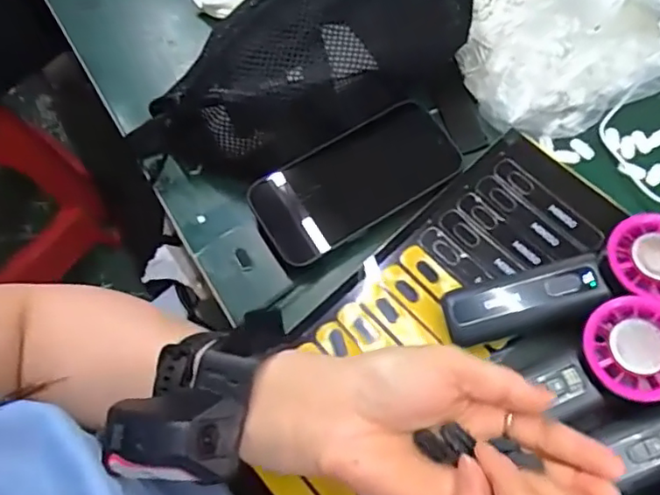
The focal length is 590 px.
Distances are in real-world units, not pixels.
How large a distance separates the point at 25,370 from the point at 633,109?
441 mm

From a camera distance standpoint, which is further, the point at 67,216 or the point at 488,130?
the point at 67,216

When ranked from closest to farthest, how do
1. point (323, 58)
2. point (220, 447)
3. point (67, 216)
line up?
point (220, 447) → point (323, 58) → point (67, 216)

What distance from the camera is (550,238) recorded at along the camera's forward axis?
0.40 meters

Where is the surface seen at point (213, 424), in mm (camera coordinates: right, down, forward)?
(-46, 71, 246)

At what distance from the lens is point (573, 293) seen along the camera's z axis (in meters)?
0.35

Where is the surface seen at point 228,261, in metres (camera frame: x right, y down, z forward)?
(-0.071, 0.009, 0.426)

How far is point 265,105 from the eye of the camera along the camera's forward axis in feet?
1.31

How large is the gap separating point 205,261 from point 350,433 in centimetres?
21.0

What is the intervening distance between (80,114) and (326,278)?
1.33 metres

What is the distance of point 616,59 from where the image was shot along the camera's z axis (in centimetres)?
43.0

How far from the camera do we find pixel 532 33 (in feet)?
1.39

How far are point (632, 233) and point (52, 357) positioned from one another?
1.119ft

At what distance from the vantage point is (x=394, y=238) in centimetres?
41.4

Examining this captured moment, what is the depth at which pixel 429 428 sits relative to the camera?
26.6 centimetres

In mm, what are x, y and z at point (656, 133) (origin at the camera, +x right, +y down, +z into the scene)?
(251, -88, 427)

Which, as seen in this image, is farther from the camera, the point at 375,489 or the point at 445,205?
the point at 445,205

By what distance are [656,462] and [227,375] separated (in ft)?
0.75

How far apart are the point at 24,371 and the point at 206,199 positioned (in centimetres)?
17.5

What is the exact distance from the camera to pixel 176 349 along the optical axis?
0.31 meters

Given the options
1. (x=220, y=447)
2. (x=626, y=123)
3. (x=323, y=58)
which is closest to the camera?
(x=220, y=447)

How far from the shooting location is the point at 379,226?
1.370 feet

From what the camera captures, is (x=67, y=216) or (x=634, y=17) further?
(x=67, y=216)
